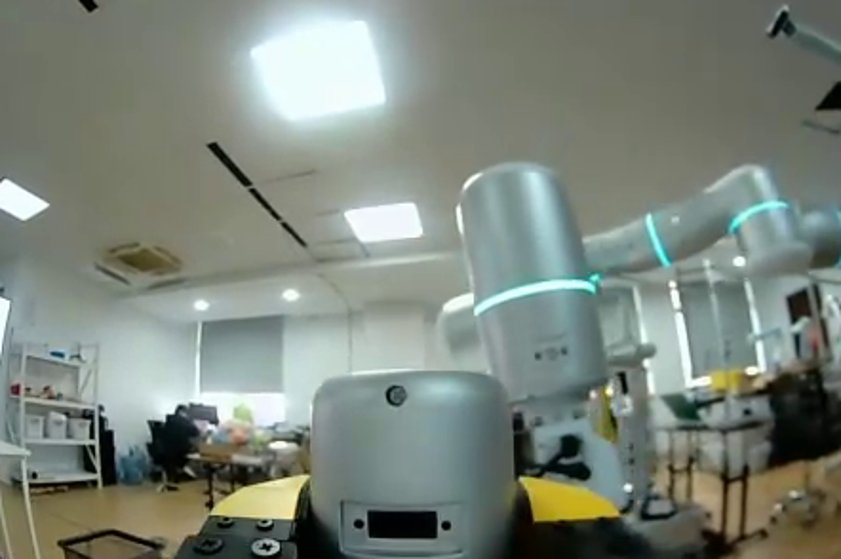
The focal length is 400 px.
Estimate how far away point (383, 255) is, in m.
4.211
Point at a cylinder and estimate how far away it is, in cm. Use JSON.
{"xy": [533, 286], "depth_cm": 27.7}
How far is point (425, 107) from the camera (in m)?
2.186
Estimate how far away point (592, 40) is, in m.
1.633
